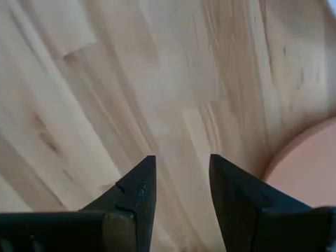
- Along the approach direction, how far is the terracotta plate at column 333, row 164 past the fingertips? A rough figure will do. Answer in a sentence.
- Along the gripper's pointing direction, the terracotta plate at column 333, row 164 lies ahead of the fingertips by 5 inches.
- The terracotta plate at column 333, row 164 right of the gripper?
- Yes
